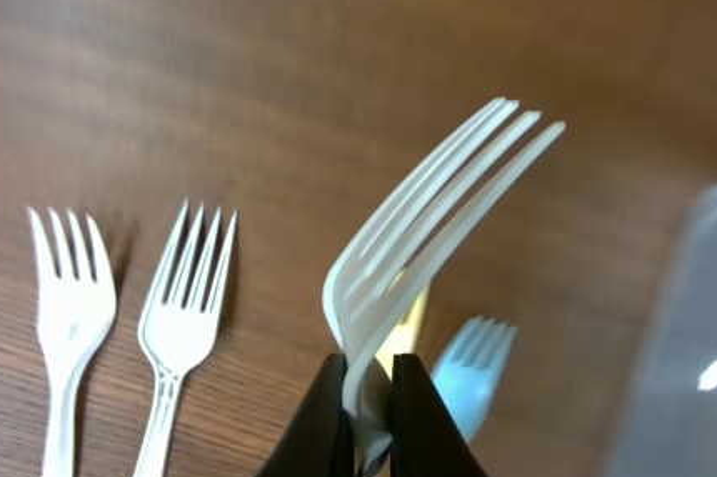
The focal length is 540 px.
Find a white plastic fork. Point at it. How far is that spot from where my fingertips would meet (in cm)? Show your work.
Where the fingertips would meet: pixel (373, 380), depth ≈ 9.5 cm
White plastic fork: pixel (185, 296), depth ≈ 20.1 cm
Forward = object depth - fingertip depth = 20.1 - 9.5 = 10.6 cm
Right of the fingertips ≈ -7.1 cm
Down from the fingertips ≈ 0.6 cm
Total distance = sqrt(forward^2 + right^2 + down^2) = sqrt(10.6^2 + (-7.1)^2 + 0.6^2) = 12.8 cm
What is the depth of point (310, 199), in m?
0.211
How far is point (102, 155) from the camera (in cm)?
20.0
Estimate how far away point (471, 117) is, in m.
0.217
